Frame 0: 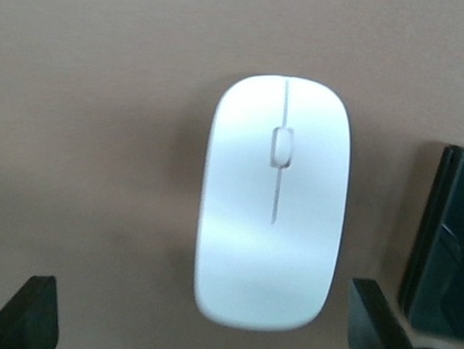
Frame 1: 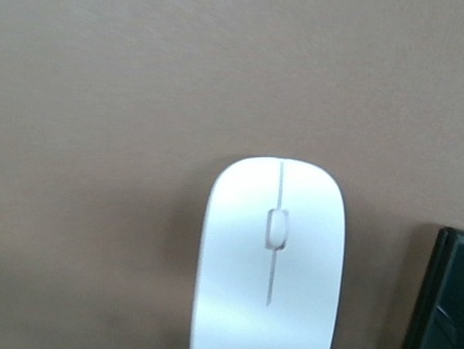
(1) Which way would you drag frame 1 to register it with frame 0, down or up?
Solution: up
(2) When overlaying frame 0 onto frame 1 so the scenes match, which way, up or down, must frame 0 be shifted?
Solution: down
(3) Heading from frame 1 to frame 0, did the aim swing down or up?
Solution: down
